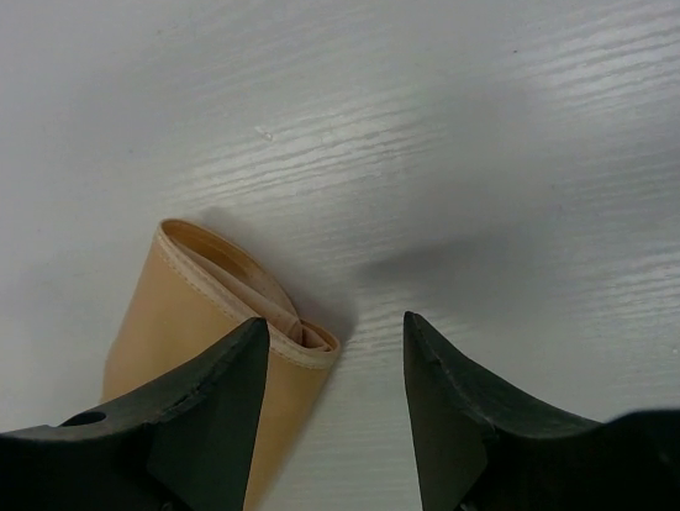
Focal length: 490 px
Q: am i right that pixel (11, 347) is further from camera than pixel (391, 284)
A: Yep
Q: between pixel (378, 46) and pixel (142, 356) which is further from camera
A: Pixel (142, 356)
Q: How far into the scene is pixel (349, 326), counting from the camera?
A: 7.6 inches
Q: Give me the depth of pixel (441, 238).
A: 6.8 inches
Q: What is the distance between the camera and pixel (141, 63)?
A: 7.5 inches
